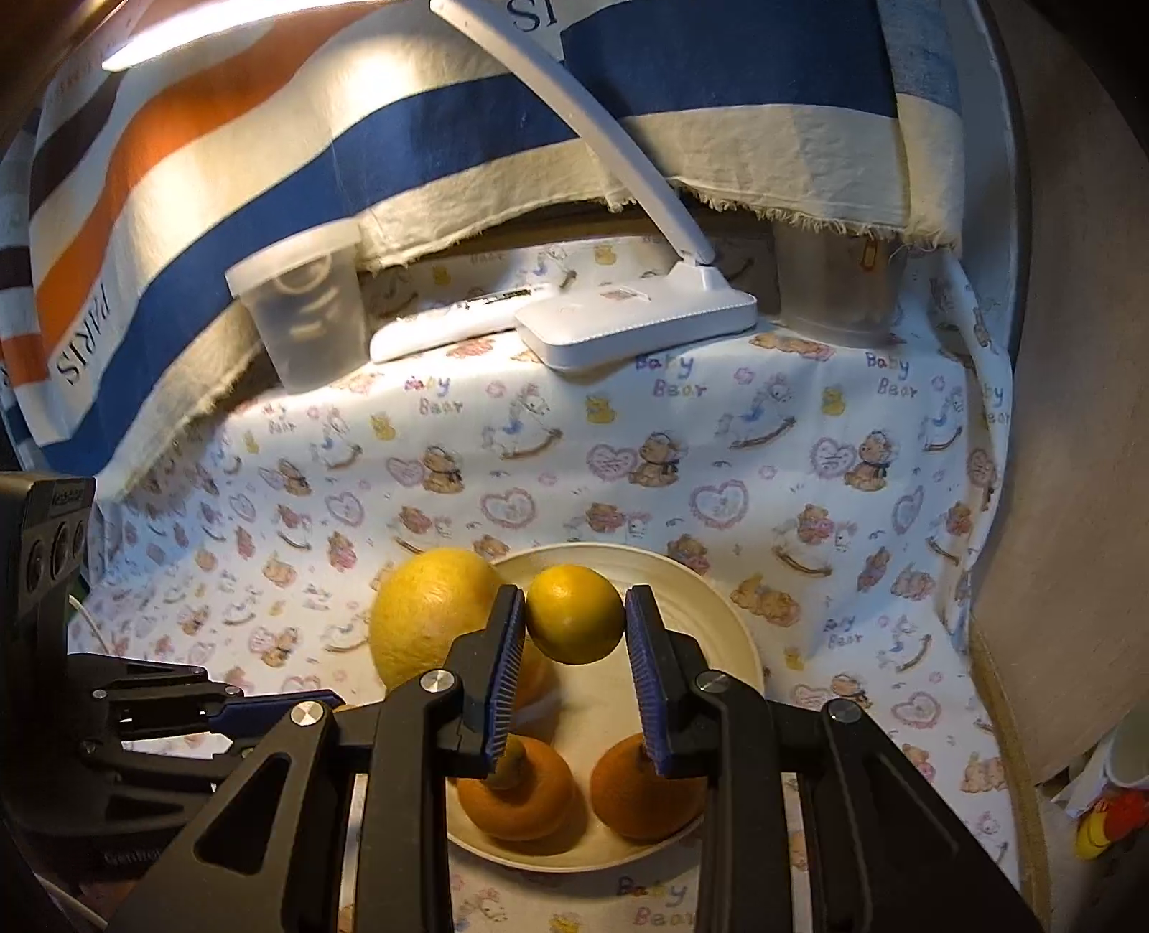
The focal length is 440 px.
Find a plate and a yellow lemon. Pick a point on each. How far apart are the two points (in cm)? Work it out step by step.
Plate: pixel (710, 611), depth ≈ 23.1 cm
Yellow lemon: pixel (574, 613), depth ≈ 11.9 cm
Offset across the image ≈ 8.3 cm
Depth offset = 23.1 - 11.9 = 11.2 cm
Straight-line distance = √(offset across the image² + depth offset²) = √(8.3² + 11.2²) = 13.9 cm
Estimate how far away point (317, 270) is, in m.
0.222
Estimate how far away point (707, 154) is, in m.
0.151
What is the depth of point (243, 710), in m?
0.113
